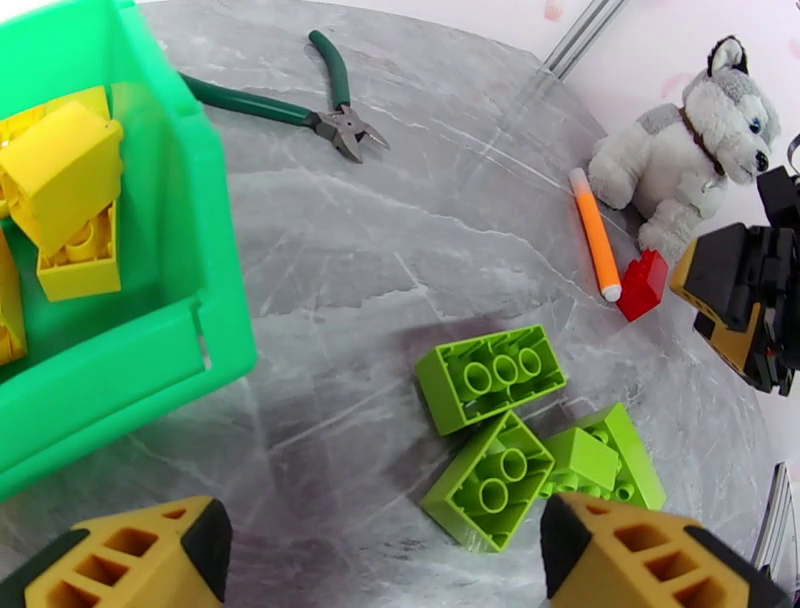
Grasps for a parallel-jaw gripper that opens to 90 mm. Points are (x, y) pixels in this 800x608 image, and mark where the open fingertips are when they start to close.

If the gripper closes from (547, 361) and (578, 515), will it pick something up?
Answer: Yes

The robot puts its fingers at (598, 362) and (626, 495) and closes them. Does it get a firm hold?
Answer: No

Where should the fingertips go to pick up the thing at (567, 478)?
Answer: [[506, 327], [546, 512]]

